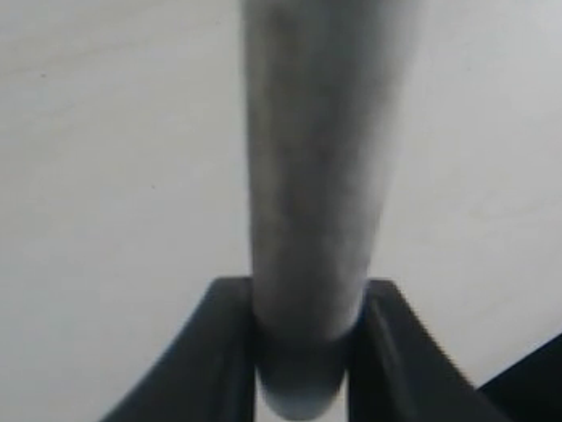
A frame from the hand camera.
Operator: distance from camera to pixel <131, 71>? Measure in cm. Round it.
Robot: 27 centimetres, roughly.
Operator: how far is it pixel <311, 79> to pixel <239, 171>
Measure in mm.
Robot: About 227 millimetres, straight-line.
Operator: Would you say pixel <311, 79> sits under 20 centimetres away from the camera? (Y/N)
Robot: Y
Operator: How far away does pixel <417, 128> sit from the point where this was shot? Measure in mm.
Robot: Somewhere near 316 millimetres.
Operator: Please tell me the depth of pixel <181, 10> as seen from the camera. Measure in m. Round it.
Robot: It's about 0.27 metres away.
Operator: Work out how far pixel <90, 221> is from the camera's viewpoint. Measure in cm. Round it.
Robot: I'd estimate 27 centimetres.
